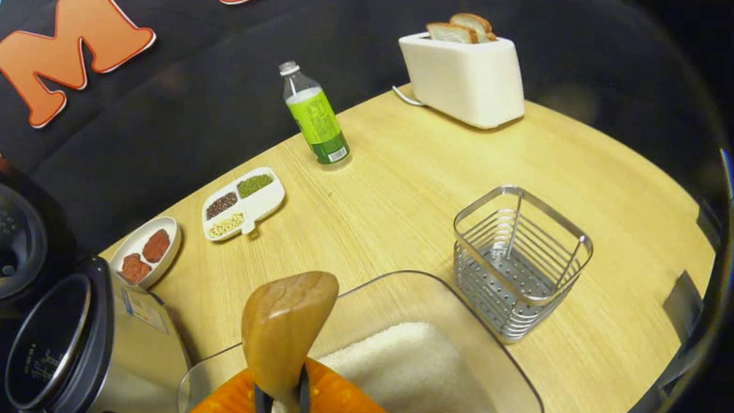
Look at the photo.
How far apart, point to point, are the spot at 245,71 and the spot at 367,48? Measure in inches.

around 11.6 in

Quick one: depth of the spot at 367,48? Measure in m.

around 0.634 m

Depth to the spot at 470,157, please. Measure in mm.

around 441 mm

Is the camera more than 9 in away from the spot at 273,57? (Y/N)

Y

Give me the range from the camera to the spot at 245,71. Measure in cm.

around 54.3 cm

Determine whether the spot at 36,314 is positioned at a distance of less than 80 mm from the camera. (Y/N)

N

